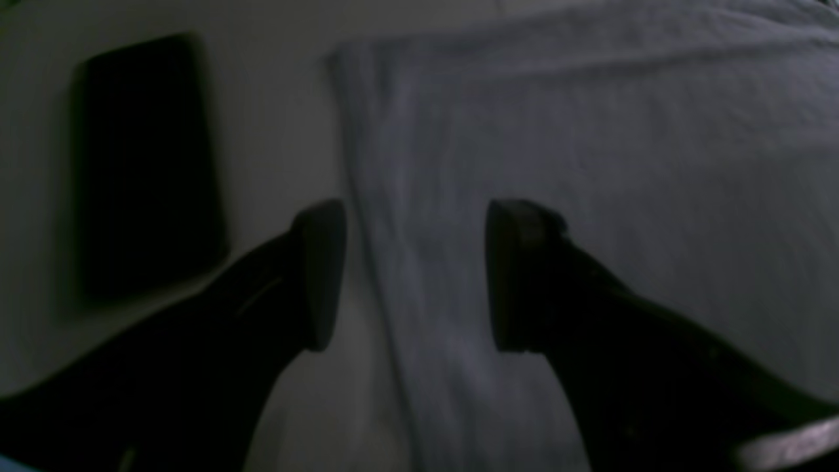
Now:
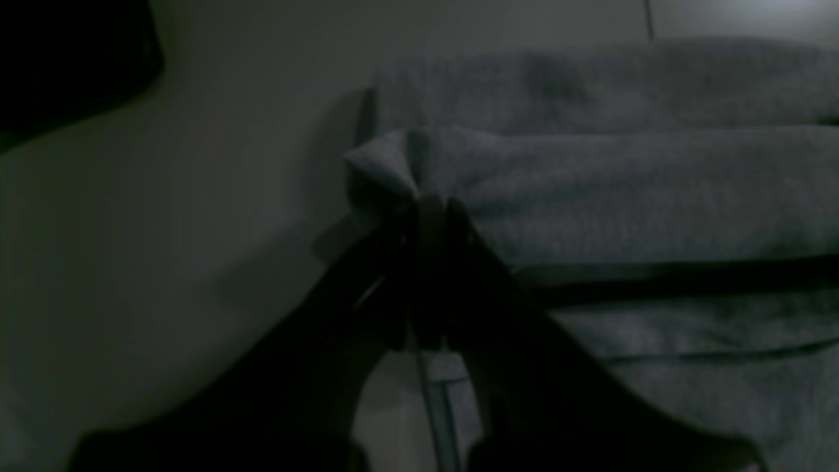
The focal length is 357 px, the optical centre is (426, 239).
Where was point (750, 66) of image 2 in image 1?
[616, 216]
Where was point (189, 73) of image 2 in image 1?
[238, 241]
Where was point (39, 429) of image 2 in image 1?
out of view
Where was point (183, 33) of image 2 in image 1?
[237, 216]
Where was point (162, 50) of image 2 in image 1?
[222, 228]
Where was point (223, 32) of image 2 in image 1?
[263, 214]
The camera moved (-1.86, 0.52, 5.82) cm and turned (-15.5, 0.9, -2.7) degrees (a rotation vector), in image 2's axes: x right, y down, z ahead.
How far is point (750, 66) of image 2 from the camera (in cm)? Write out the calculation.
Match in image 1: (616, 216)
Lens distortion: small
Without the rotation = (616, 216) rotated by (15.5, -0.9, 2.7) degrees = (622, 125)
Shift in x = 622 - 750 = -128 px
Pixels from centre = 622 - 426 = 196 px
Depth = (focal length × move right - pixels from centre × move ahead) / shift = (357 × (-1.86) - 196 × 5.82) / (-128) = (-664.02 - 1140.72) / (-128) = -1804.74 / (-128) = 14.1 cm
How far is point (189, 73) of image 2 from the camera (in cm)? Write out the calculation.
Match in image 1: (238, 241)
Lens distortion: small
Without the rotation = (238, 241) rotated by (15.5, -0.9, 2.7) degrees = (226, 132)
Shift in y = 132 - 73 = 59 px
Pixels from centre = 132 - 239 = -107 px
Depth = (focal length × move down - pixels from centre × move ahead) / shift = (357 × 0.52 - (-107) × 5.82) / 59 = (185.64 - (-622.74)) / 59 = 808.38 / 59 = 13.7 cm
